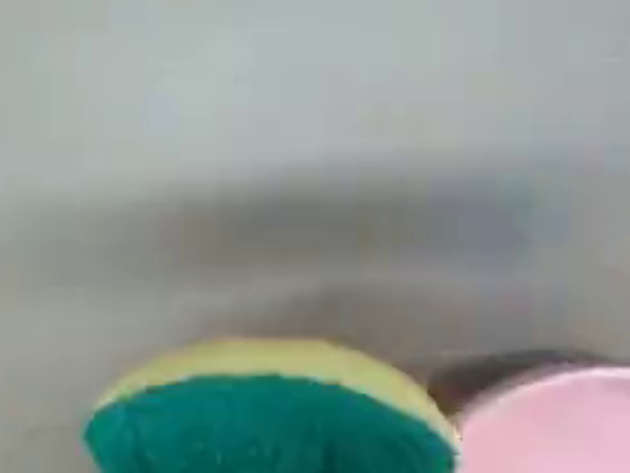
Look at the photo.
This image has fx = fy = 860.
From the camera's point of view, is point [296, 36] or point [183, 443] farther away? point [296, 36]
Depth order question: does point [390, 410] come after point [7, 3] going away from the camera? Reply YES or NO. NO
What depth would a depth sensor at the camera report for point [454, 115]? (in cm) 29.2cm
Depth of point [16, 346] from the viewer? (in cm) 29.8cm
